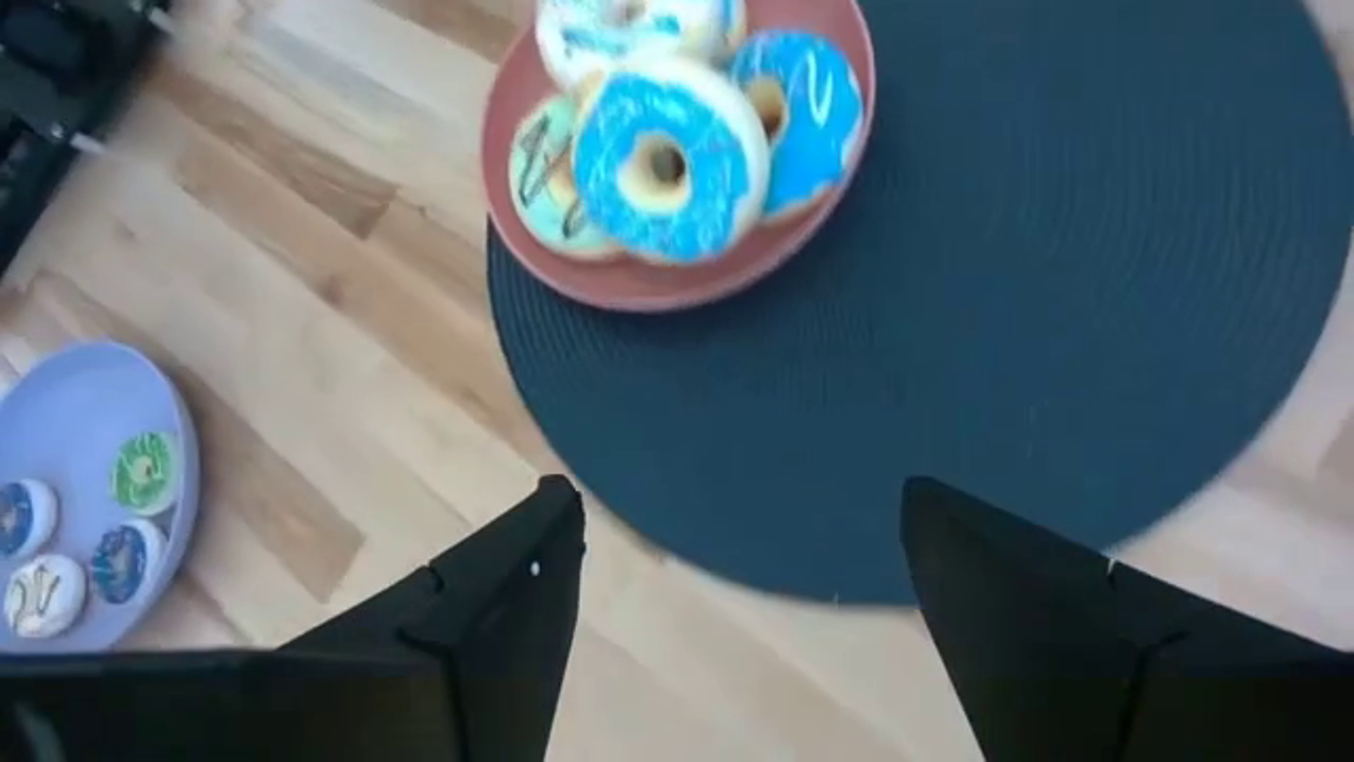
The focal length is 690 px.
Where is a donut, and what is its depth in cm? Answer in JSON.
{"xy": [669, 140], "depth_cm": 26.2}
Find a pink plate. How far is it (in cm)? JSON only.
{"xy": [623, 284], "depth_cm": 31.6}
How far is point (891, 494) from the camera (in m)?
0.28
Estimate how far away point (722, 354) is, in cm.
31.5
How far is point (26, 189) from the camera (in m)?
0.50
